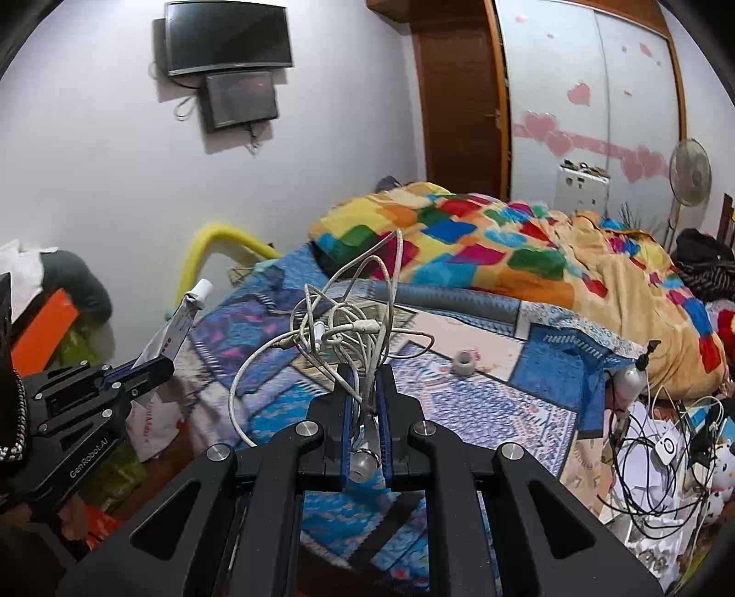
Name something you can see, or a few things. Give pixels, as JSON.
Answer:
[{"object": "small grey ring-shaped roll", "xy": [464, 362]}]

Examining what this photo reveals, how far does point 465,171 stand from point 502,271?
7.993 feet

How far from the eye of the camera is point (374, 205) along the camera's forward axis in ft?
3.027

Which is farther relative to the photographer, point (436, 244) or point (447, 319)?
point (436, 244)

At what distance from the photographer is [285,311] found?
2.065 feet

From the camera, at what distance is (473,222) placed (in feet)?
2.820

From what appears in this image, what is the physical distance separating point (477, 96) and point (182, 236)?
2.674 metres

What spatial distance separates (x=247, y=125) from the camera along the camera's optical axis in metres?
1.135

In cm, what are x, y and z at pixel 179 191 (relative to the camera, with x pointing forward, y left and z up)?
(97.9, 77.8, 48.7)

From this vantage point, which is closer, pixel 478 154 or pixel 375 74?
pixel 375 74

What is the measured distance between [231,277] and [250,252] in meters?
0.167

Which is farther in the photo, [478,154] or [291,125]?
[478,154]

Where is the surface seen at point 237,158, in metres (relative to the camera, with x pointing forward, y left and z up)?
(1.164, 0.595, 0.711)

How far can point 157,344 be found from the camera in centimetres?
16.8

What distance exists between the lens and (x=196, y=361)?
18.57 inches

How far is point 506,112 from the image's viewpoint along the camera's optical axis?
4.857 ft

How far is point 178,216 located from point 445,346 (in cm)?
117.1

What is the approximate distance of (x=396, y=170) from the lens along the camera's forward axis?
243.5 centimetres
